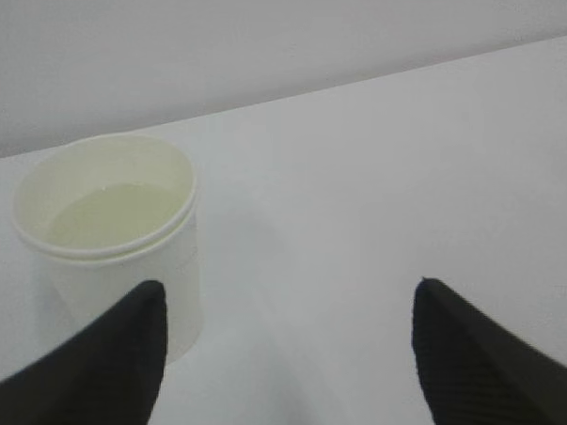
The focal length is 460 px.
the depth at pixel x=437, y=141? approx. 14.1 in
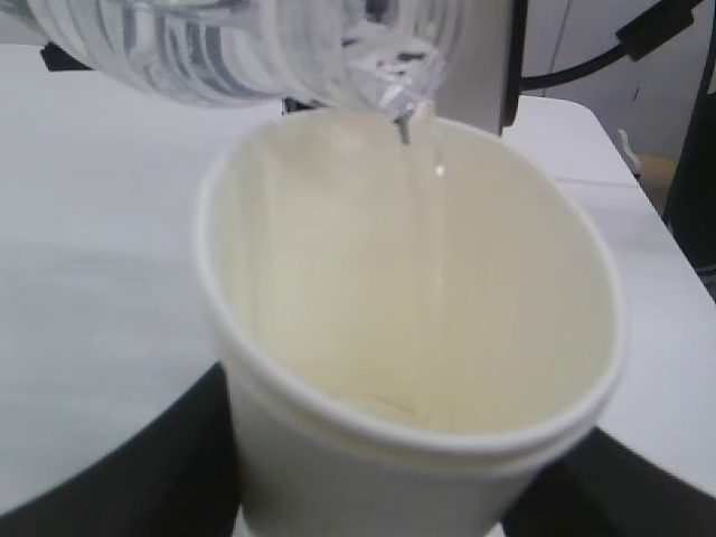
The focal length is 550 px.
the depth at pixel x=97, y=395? approx. 8.3 in
